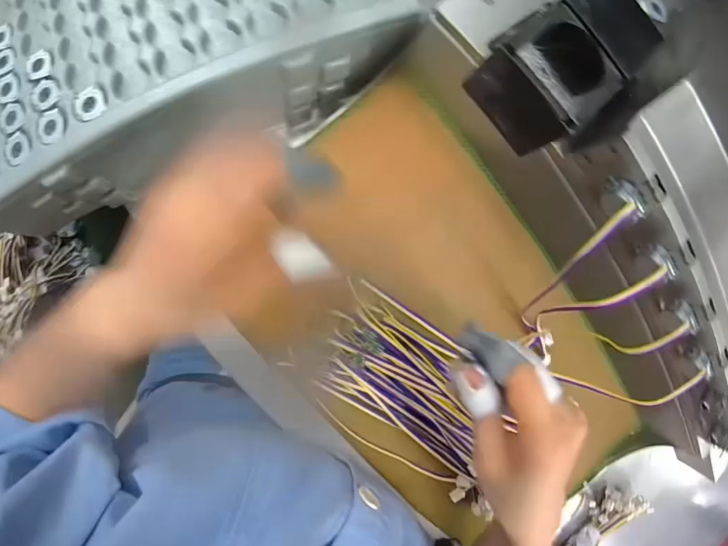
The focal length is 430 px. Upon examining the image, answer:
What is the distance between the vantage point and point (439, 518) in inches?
15.06

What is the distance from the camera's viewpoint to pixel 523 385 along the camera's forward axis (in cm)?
19.7

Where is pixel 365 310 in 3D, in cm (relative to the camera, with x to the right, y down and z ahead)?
(0.1, 3.0, 34.2)

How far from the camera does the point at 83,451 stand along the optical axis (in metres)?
0.176

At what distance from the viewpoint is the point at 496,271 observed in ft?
1.187

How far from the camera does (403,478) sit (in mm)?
367

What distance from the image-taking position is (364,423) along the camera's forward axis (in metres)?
0.352

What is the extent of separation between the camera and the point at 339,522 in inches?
8.04

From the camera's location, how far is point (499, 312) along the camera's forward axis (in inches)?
14.50

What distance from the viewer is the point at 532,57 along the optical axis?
0.750 feet
